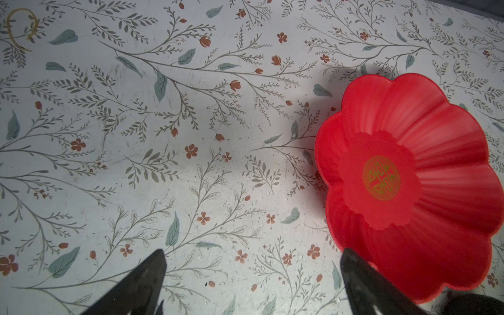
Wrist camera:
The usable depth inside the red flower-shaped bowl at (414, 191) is 48 millimetres.
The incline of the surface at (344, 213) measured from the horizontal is 36 degrees.
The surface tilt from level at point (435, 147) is 37 degrees.
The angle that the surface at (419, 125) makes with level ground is 37 degrees.
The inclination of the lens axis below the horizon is 77 degrees.
